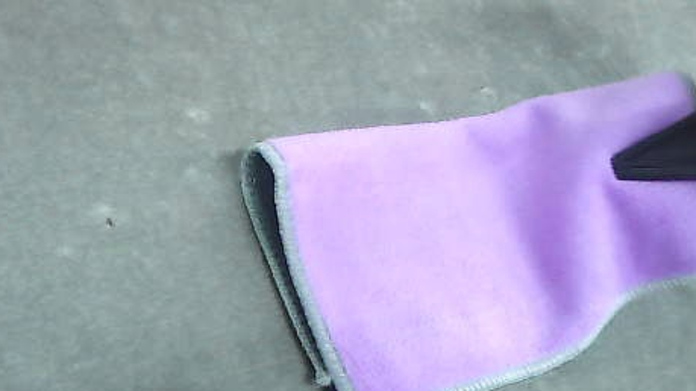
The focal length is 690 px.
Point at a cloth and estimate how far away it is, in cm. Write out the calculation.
Location: (452, 256)
Edge pixels: (460, 118), (547, 369)
Size in pixels = √((547 - 460)² + (369 - 118)²) = 266 px
Physical size ≈ 13.2 cm
Distance = focal length × physical size / size in pixels = 690 × 13.2 / 266 = 34.2 cm
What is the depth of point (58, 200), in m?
0.267
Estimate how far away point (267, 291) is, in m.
0.284
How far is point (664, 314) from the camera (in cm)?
36.9
